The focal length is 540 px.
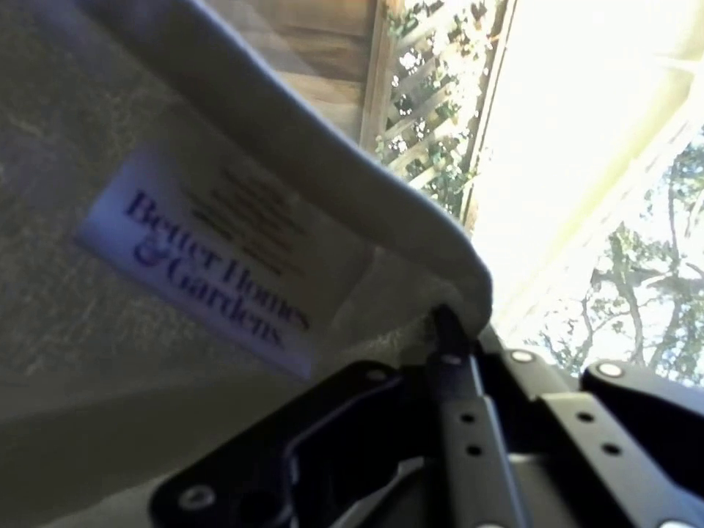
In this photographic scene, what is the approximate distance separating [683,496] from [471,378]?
48 millimetres

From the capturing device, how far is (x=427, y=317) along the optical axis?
0.160m

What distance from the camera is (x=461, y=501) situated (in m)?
0.074

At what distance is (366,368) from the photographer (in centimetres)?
12.0

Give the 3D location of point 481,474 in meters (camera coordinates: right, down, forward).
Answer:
(0.020, 0.032, 0.081)

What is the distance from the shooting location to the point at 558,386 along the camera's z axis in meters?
0.113

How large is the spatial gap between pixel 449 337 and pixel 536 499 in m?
0.057

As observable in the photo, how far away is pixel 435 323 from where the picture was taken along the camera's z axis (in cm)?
15.2

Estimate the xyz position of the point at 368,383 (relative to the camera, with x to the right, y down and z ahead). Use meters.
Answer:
(0.004, 0.026, 0.114)

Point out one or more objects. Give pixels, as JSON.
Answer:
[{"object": "label", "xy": [203, 270]}]

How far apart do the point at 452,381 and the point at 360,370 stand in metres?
0.020

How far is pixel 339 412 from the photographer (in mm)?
105

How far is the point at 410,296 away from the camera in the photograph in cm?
16.0

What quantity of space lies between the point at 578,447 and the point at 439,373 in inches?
1.46

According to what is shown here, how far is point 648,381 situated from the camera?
11.4 centimetres
